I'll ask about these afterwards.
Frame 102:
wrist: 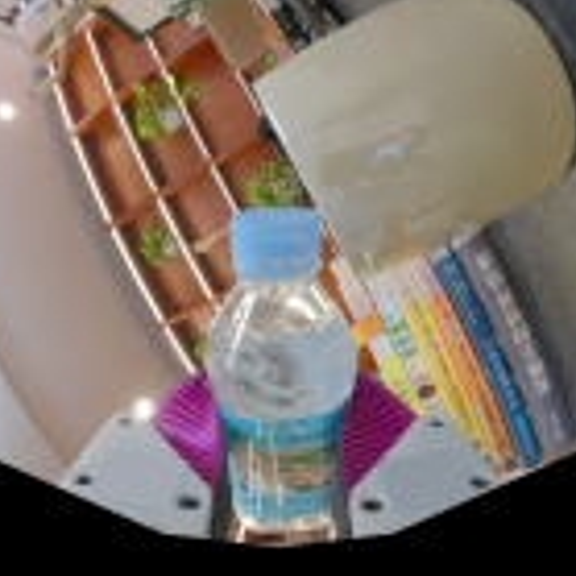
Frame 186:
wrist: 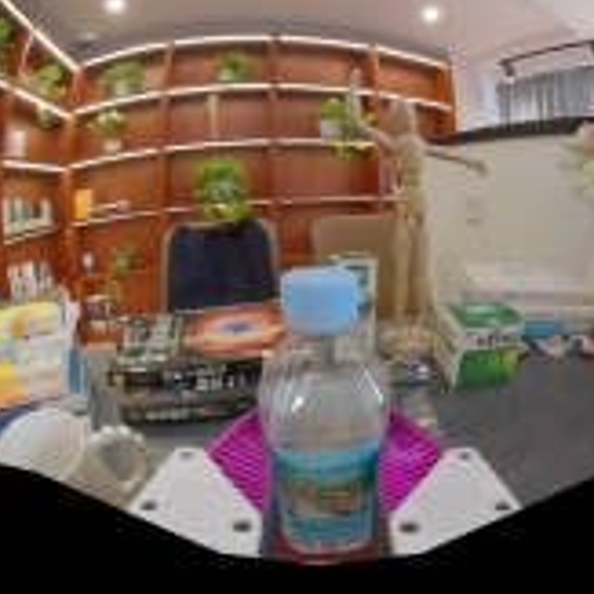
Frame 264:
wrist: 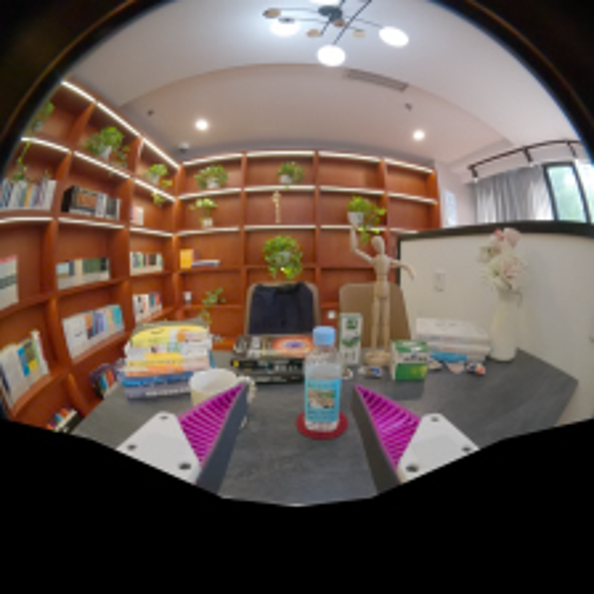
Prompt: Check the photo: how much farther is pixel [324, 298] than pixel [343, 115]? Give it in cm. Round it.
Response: roughly 93 cm

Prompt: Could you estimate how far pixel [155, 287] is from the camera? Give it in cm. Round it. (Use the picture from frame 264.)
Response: roughly 218 cm

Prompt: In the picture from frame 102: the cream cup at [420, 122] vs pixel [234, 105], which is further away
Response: pixel [234, 105]

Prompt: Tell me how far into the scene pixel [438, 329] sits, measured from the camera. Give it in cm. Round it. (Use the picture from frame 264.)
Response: roughly 55 cm

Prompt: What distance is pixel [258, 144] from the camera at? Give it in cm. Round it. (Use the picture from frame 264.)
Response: roughly 217 cm

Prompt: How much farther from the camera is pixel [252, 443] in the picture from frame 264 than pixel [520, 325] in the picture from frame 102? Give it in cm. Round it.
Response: 11 cm

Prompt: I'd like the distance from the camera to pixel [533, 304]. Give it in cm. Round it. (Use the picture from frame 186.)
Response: roughly 37 cm

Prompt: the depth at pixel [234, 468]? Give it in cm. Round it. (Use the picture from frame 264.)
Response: roughly 24 cm

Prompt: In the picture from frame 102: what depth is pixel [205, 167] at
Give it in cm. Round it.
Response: roughly 214 cm

